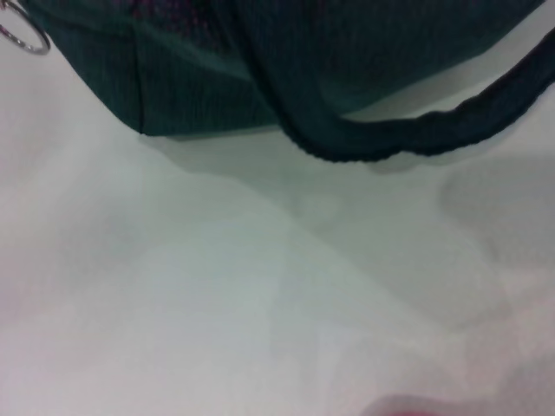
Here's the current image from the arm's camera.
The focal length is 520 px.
Give an estimate of the distance between point (516, 286) and the white table near (217, 286). Answer: roughly 13.9 cm
